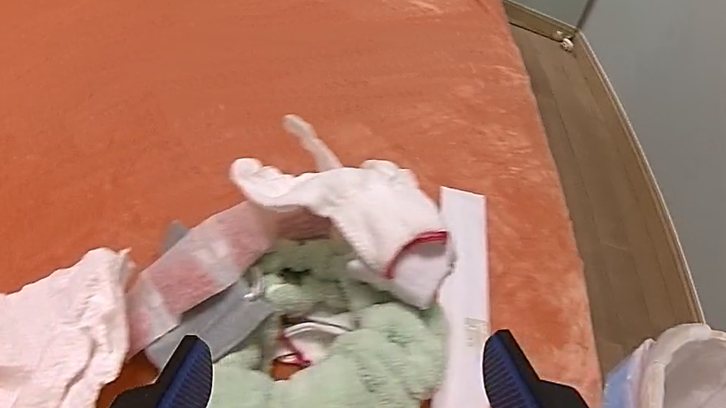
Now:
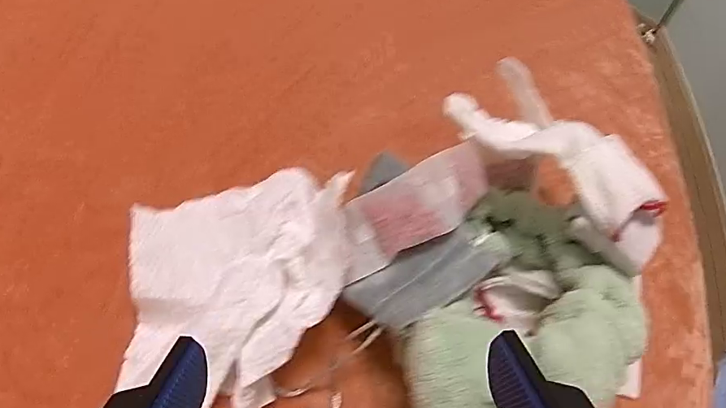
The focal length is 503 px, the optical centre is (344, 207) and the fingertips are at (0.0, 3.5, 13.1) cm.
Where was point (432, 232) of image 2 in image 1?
[207, 292]
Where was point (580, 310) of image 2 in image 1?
[337, 352]
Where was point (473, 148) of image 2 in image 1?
[248, 208]
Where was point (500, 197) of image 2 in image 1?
[291, 249]
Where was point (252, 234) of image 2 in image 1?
[68, 307]
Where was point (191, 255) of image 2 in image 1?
[28, 329]
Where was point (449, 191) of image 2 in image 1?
[220, 252]
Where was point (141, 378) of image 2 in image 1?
out of view
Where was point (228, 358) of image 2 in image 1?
out of view
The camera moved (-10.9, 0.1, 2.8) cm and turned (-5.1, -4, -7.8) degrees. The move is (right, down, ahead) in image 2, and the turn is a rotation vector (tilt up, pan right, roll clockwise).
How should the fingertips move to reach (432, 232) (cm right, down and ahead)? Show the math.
Match in image 1: (207, 292)
Lens distortion: small
Corrected for the turn = (207, 292) rotated by (5.1, 4, 7.8) degrees = (238, 229)
Disparity in x = 238 − 432 = -194 px
Pixels from centre = 238 − 344 = -106 px
Depth = (focal length × move right − pixels from centre × move ahead) ÷ disparity = (503 × (-10.9) − (-106) × 2.8) ÷ (-194) = (-5482.7 − (-296.8)) ÷ (-194) = -5185.9 ÷ (-194) = 26.7 cm
Right of the camera = (x − centre x) × depth ÷ focal length = (432 − 344) × 26.7 ÷ 503 = 4.7 cm
Down from the camera = (y − centre y) × depth ÷ focal length = (232 − 207) × 26.7 ÷ 503 = 1.3 cm
Offset = (right, down, depth) − fingertips = (4.7, 1.3, 26.7) − (0.0, 3.5, 13.1) = (4.7, -2.2, 13.6) cm
Would closing now pinch that exact spot? no
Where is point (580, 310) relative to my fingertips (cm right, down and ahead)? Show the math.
Match in image 1: (337, 352)
Lens distortion: too large to triangulate
Depth ≈ 23.5 cm
Right of the camera ≈ 12.1 cm
Down from the camera ≈ 5.3 cm
Offset = (right, down, depth) − fingertips = (12.1, 5.3, 23.5) − (0.0, 3.5, 13.1) = (12.1, 1.8, 10.4) cm
Would closing now pinch that exact spot? no
